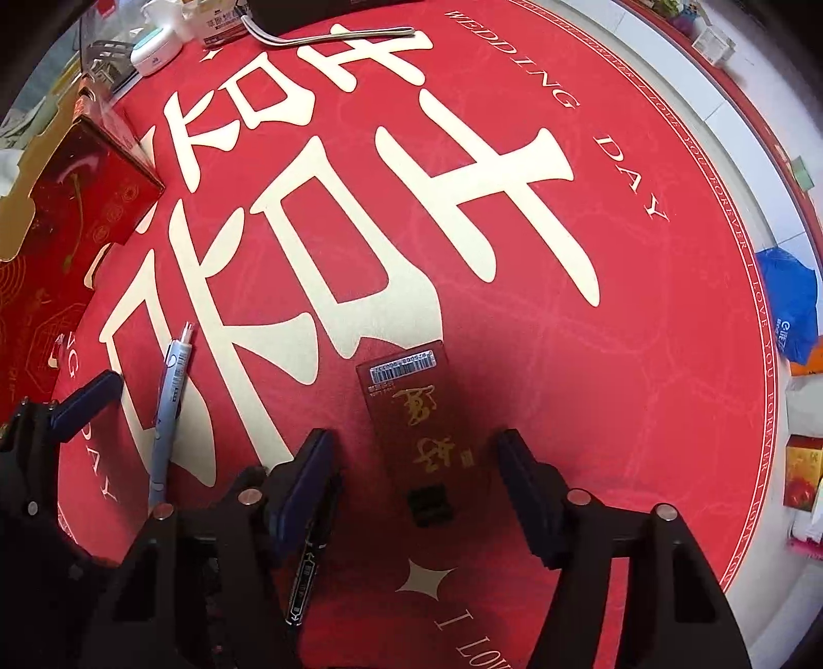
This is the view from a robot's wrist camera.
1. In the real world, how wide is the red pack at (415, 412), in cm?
3.1 cm
